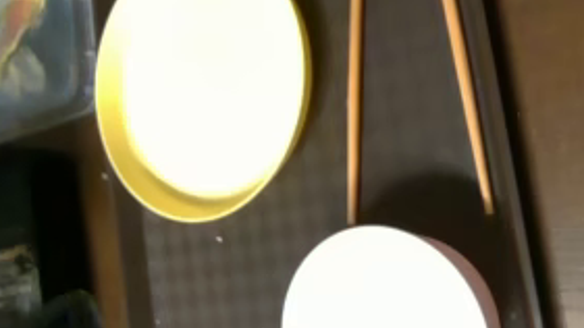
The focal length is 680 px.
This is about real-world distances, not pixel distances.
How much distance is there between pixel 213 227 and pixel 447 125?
185 millimetres

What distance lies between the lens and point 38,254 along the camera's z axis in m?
0.53

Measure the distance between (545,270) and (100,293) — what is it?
13.43 inches

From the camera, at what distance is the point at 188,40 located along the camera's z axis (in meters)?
0.48

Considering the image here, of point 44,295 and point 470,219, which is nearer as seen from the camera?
point 470,219

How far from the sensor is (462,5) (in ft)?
1.17

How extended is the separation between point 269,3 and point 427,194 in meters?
0.16

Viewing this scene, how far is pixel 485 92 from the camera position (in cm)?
35.1

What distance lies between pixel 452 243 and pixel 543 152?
72mm

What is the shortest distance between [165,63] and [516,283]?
0.947 feet

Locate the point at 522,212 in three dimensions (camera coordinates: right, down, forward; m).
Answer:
(0.119, 0.026, 0.338)

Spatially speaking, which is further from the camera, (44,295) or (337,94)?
(44,295)

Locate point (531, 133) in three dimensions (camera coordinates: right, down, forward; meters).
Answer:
(0.125, -0.015, 0.339)

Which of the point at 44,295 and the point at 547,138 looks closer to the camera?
the point at 547,138

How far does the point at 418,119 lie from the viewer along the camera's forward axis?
0.38 metres

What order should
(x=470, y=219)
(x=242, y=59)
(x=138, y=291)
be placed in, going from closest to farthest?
(x=470, y=219)
(x=242, y=59)
(x=138, y=291)

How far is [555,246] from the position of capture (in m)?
0.33

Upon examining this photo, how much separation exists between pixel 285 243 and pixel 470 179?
0.437ft

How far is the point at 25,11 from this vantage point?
525 millimetres

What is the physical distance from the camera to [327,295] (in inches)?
15.18

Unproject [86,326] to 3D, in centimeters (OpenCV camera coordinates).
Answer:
(-2.7, 2.2, 10.2)

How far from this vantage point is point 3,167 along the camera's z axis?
1.834 feet

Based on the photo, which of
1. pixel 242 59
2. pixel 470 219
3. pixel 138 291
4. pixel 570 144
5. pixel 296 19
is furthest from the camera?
pixel 138 291
